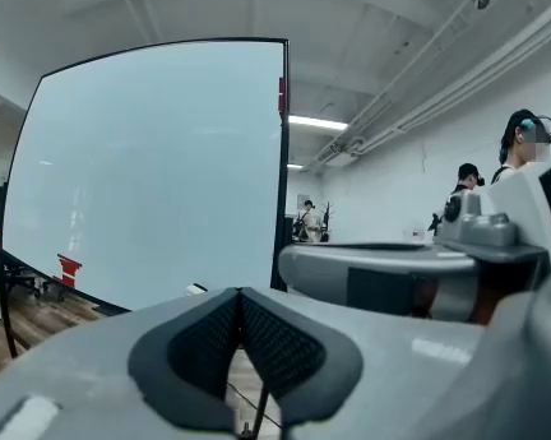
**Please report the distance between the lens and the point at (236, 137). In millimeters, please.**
Maybe 463 millimeters.

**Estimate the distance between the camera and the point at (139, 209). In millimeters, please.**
Close to 435 millimeters.

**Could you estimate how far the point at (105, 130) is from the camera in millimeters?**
Looks like 407 millimeters.

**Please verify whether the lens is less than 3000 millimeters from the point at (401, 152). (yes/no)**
No.

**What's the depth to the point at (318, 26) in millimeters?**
Roughly 1837 millimeters.

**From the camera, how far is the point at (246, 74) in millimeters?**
I'd estimate 459 millimeters.

